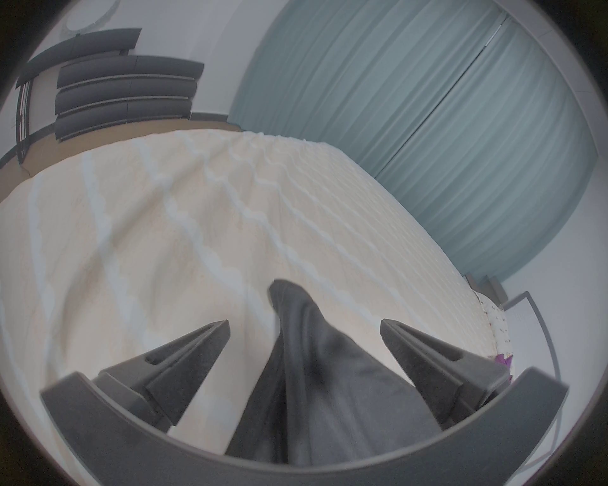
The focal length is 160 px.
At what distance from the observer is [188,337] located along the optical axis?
0.062m

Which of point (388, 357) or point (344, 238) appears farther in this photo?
point (344, 238)

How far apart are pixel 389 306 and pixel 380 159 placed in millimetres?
1267

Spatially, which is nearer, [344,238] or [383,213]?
[344,238]

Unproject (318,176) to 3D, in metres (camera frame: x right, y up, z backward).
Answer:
(0.038, 0.166, -0.393)

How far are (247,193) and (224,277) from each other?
0.403 feet

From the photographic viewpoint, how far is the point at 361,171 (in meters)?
0.824

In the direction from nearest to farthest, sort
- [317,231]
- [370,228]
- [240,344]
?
[240,344] → [317,231] → [370,228]

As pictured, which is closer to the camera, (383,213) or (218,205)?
(218,205)

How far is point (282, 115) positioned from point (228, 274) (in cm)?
166.6

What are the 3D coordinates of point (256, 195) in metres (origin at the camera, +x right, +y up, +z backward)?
(-0.062, 0.063, -0.211)

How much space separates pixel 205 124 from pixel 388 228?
1887 millimetres

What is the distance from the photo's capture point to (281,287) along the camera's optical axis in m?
0.143

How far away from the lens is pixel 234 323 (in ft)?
0.351

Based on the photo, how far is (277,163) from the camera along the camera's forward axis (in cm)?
31.3

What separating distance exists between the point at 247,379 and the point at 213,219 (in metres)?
0.142

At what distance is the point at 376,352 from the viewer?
15.3cm

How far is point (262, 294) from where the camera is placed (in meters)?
0.133

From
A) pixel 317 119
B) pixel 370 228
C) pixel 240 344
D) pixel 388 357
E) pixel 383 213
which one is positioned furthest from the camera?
pixel 317 119

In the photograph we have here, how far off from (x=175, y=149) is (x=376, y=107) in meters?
1.374

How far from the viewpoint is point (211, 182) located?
0.594ft

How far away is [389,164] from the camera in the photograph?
1112 millimetres

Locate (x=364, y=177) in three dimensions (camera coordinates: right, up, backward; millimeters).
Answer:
(300, 321, -748)
